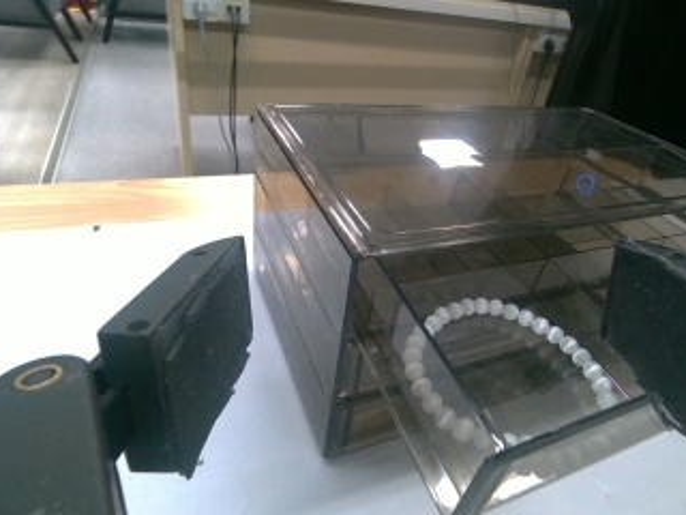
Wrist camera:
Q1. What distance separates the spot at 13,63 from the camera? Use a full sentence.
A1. Along the camera's viewing axis, the spot at 13,63 is 2.62 metres out.

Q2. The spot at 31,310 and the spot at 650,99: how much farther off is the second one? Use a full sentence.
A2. The offset in depth of the spot at 650,99 relative to the spot at 31,310 is 0.92 metres.

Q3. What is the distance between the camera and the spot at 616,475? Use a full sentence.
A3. The spot at 616,475 lies at roughly 0.20 metres from the camera.

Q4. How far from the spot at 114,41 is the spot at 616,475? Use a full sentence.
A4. A straight line from the spot at 616,475 to the spot at 114,41 would be 3.75 metres long.

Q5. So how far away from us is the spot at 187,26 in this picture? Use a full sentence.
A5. Relative to the camera, the spot at 187,26 sits at a depth of 1.28 metres.

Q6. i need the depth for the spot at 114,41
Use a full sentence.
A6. The distance between the lens and the spot at 114,41 is 3.21 metres.

